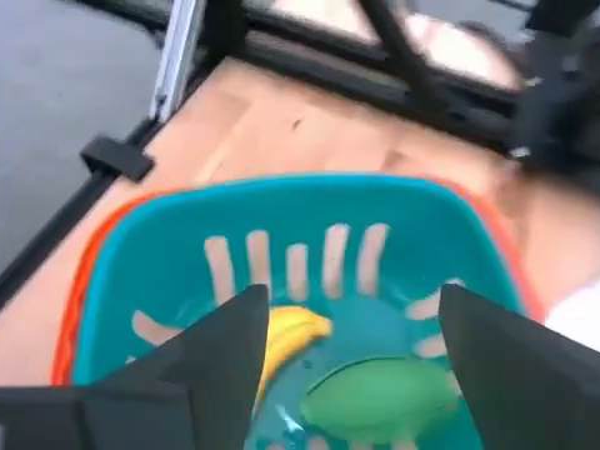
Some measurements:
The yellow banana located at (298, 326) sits 6.1 inches from the gripper's fingertips.
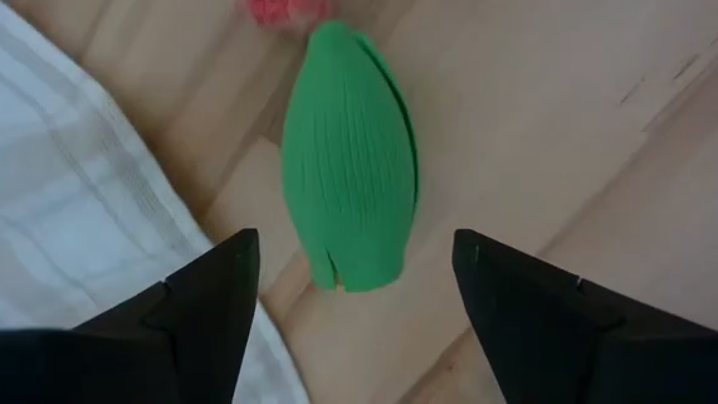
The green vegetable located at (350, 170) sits 1.2 inches from the gripper's fingertips.
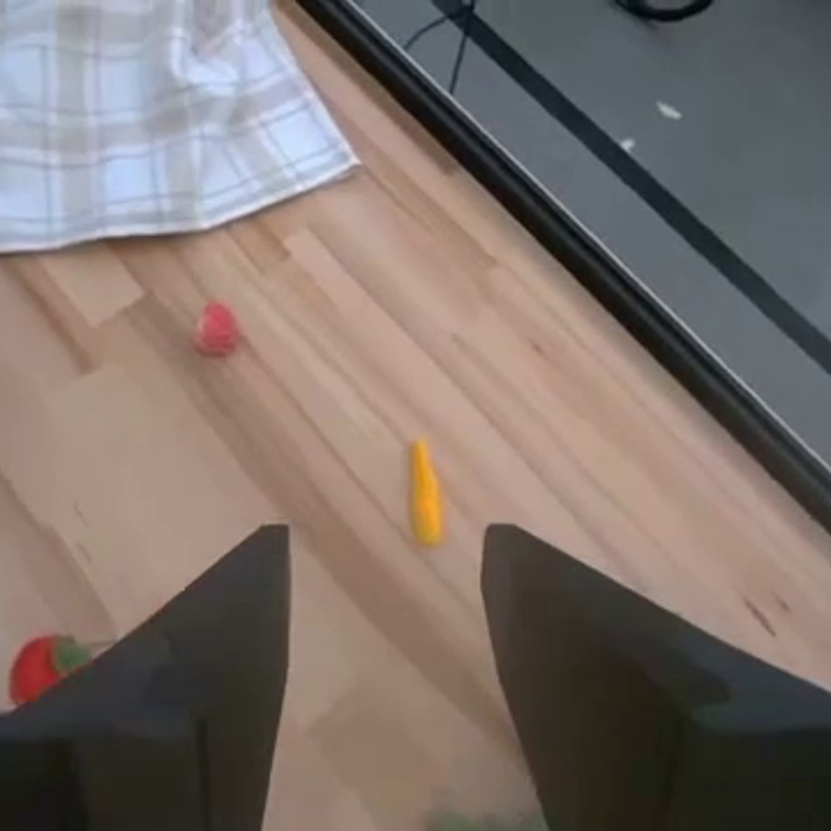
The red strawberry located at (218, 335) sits 14.7 inches from the gripper's fingertips.
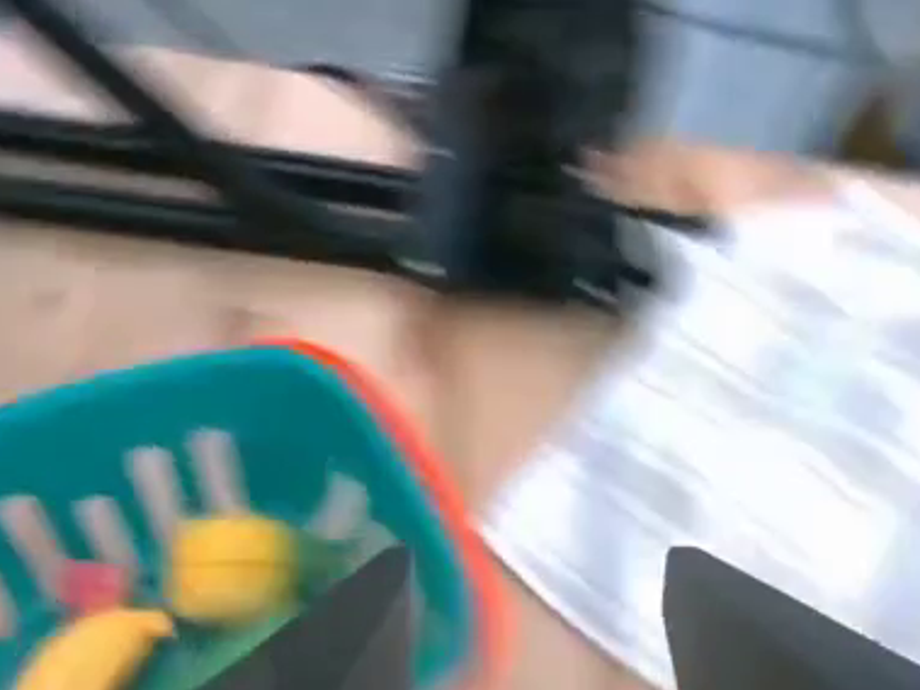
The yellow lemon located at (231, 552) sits 9.7 inches from the gripper's fingertips.
